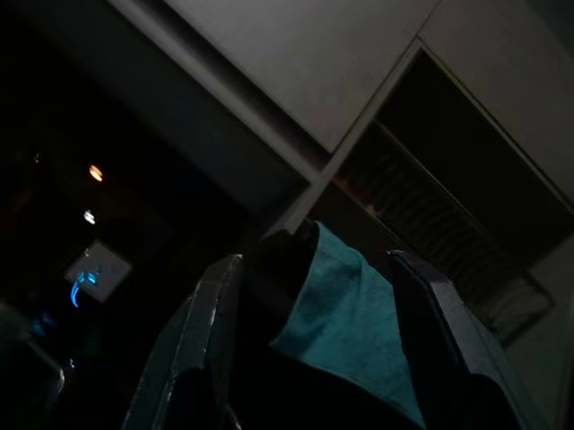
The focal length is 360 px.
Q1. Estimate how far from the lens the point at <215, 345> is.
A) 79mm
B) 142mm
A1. A)

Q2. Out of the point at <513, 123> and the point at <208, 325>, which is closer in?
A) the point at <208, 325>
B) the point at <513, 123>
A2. A)

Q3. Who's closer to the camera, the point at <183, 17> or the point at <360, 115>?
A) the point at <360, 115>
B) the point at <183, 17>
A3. B)

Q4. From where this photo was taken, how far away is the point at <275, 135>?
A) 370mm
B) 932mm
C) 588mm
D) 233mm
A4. C)

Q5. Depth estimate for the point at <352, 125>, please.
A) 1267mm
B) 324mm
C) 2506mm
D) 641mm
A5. D)

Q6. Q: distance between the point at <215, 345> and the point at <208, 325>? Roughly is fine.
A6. 5mm

